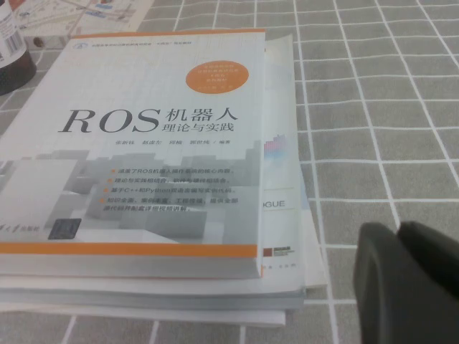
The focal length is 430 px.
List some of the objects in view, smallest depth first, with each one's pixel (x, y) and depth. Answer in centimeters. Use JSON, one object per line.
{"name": "white ROS book", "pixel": [292, 259], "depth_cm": 23.9}
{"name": "white ROS book", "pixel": [137, 155], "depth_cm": 28.6}

